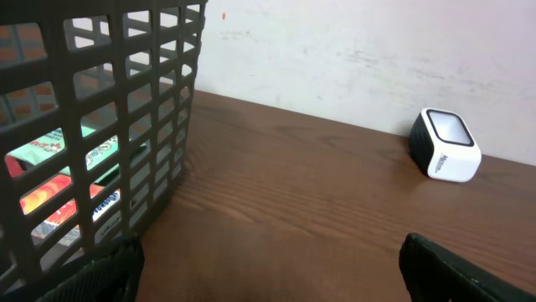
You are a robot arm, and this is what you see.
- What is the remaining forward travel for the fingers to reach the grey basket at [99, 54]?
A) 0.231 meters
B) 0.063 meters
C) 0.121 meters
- B
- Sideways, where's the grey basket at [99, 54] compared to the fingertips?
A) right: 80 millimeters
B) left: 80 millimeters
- B
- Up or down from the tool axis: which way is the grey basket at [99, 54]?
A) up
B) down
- A
